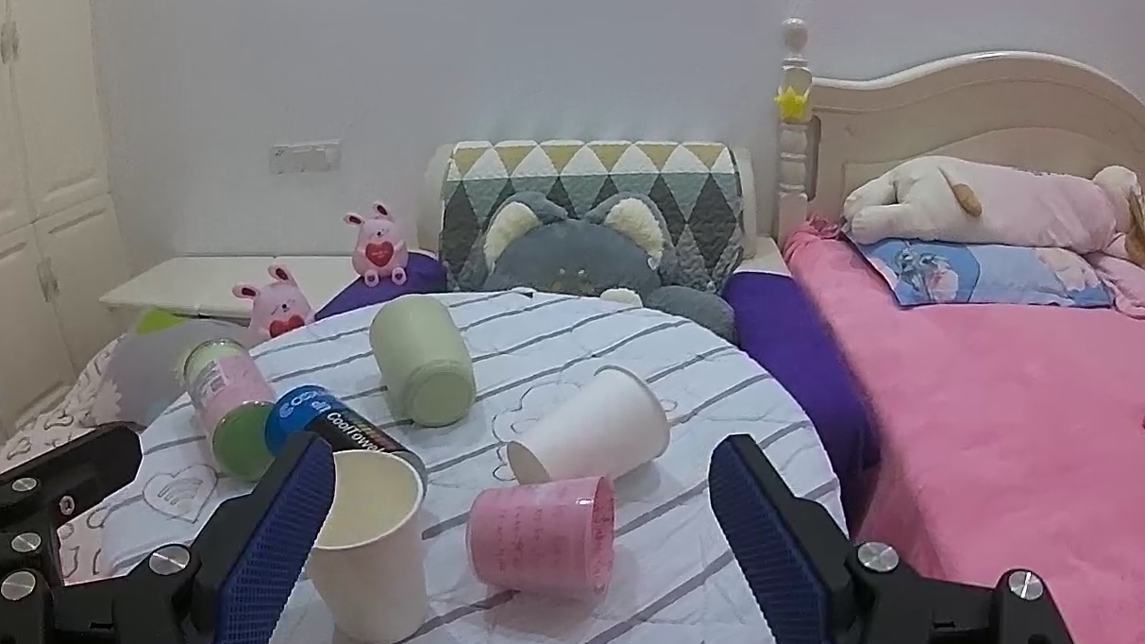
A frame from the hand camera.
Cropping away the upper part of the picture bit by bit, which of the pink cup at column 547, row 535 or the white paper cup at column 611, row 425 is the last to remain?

The pink cup

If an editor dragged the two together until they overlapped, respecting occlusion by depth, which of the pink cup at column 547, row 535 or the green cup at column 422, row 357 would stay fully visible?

The pink cup

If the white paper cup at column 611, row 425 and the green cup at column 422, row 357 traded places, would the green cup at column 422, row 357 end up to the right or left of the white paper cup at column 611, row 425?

Right

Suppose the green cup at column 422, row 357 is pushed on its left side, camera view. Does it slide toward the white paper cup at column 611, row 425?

Yes

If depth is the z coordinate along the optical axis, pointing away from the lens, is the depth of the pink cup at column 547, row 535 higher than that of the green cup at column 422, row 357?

No

